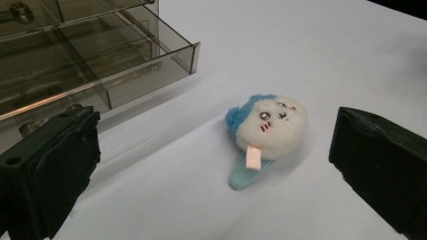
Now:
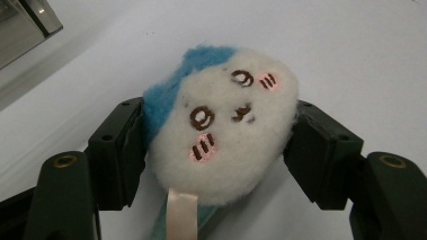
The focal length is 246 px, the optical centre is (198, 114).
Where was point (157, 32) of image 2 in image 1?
[227, 86]
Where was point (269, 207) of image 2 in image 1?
[294, 174]
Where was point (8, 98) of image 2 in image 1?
[149, 106]
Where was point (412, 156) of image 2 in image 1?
hidden
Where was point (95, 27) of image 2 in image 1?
[194, 81]
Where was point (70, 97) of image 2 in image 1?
[182, 109]
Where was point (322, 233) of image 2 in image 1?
[326, 191]
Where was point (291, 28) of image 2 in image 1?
[301, 93]
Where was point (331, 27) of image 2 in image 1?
[325, 95]
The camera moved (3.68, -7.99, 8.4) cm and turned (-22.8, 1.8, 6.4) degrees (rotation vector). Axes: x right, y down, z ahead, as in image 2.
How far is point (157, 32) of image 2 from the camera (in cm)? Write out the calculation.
In image 1: (227, 86)
Lens distortion: small
With the camera's turn undone = (227, 86) rotated by (22.8, -1.8, -6.4) degrees = (213, -27)
Shift in y = -27 - 32 = -59 px
Pixels from centre = -27 - 114 = -141 px
Depth = (focal length * move down - pixels from centre * move ahead) / shift = (246 * (-7.99) - (-141) * 8.4) / (-59) = (-1965.54 - (-1184.4)) / (-59) = -781.14 / (-59) = 13.2 cm
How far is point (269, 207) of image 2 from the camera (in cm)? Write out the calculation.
In image 1: (294, 174)
Lens distortion: small
With the camera's turn undone = (294, 174) rotated by (22.8, -1.8, -6.4) degrees = (285, 64)
Shift in y = 64 - 207 = -143 px
Pixels from centre = 64 - 114 = -50 px
Depth = (focal length * move down - pixels from centre * move ahead) / shift = (246 * (-7.99) - (-50) * 8.4) / (-143) = (-1965.54 - (-420)) / (-143) = -1545.54 / (-143) = 10.8 cm
